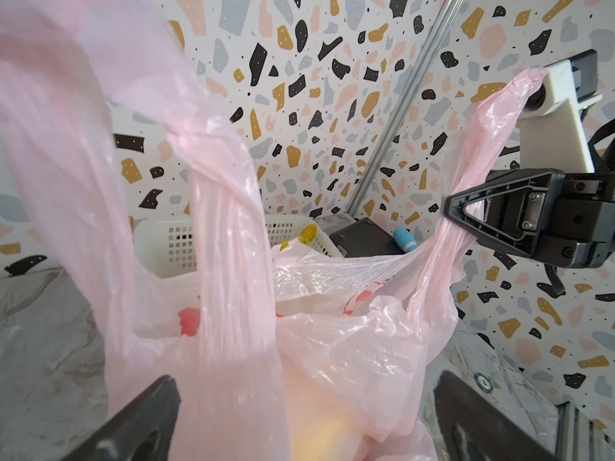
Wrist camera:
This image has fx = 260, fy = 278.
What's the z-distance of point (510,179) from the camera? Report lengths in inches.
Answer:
8.0 inches.
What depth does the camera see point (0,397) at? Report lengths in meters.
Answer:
0.276 meters.
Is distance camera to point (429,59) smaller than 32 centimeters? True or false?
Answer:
False.
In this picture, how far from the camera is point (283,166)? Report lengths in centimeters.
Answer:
62.2 centimeters.
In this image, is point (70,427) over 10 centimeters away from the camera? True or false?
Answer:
True.
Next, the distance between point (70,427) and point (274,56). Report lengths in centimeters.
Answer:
55.6 centimeters.
